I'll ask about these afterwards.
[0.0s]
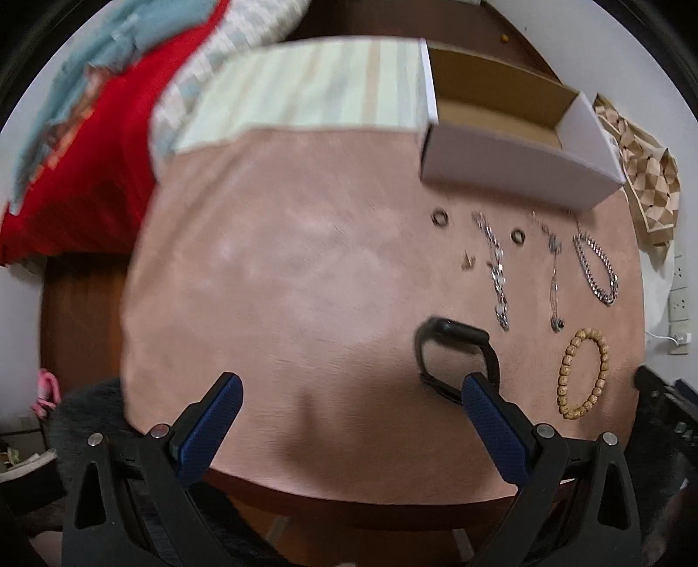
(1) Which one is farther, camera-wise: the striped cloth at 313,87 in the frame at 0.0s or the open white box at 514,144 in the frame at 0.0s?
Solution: the striped cloth
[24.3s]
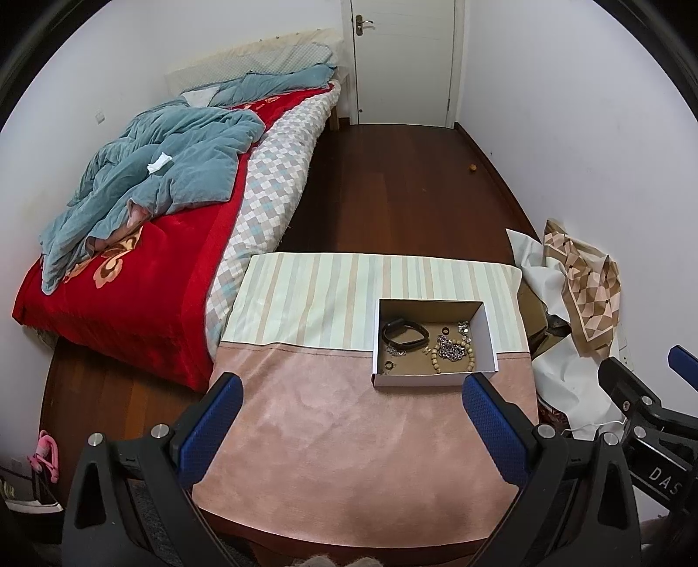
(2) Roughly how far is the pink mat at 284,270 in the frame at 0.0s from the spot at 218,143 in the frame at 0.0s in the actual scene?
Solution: 6.8 in
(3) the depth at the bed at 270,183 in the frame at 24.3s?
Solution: 27.7 in
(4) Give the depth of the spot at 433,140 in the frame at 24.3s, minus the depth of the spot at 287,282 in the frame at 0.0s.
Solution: 63.7 in
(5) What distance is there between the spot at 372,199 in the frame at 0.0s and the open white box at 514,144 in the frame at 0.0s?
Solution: 4.7 in
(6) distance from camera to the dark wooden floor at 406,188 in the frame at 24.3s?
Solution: 56.5 in
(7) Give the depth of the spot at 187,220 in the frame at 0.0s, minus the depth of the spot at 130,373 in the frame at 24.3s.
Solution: -25.0 in
